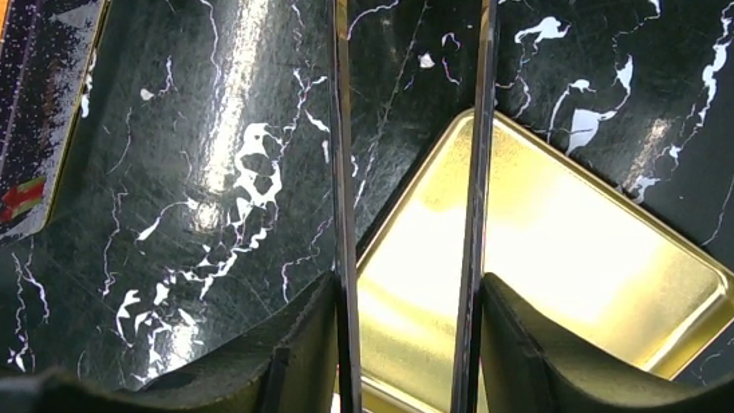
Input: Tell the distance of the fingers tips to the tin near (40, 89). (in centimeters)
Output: 18.9
